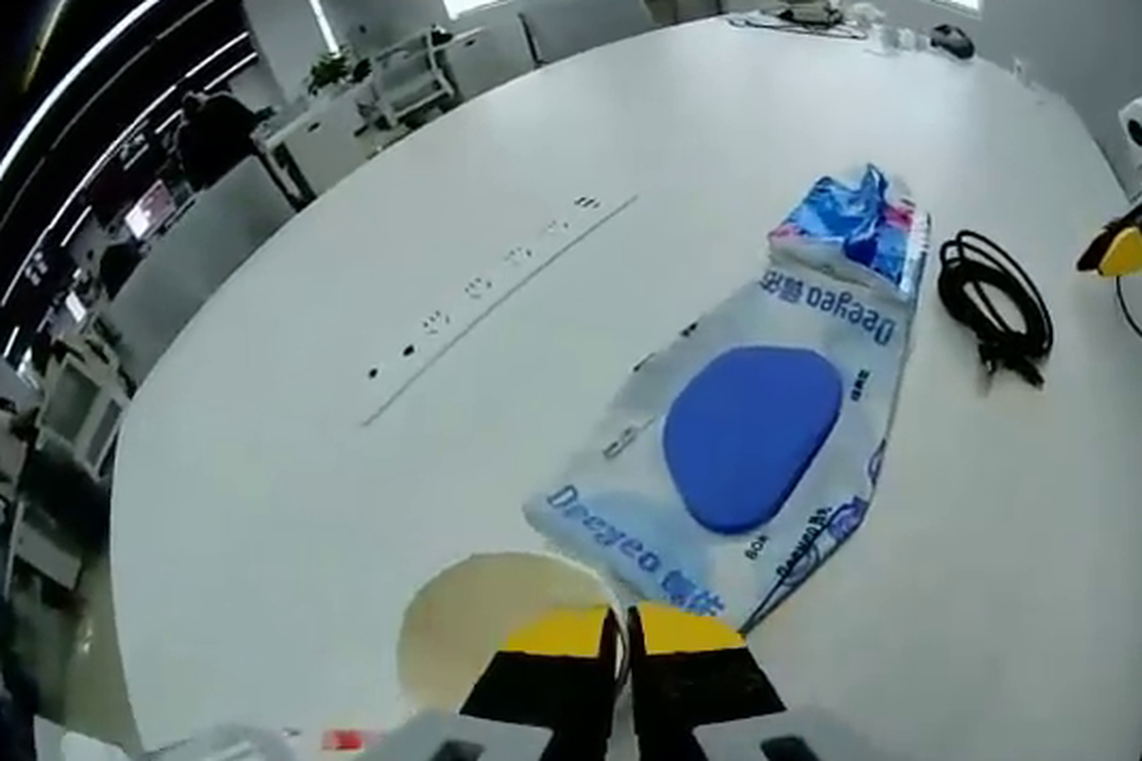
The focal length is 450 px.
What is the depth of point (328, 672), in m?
0.177
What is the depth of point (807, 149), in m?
0.379
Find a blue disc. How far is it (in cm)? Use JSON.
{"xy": [745, 428], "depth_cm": 20.9}
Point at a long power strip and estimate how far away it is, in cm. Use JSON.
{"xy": [590, 211], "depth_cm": 35.6}
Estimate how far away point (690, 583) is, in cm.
17.2
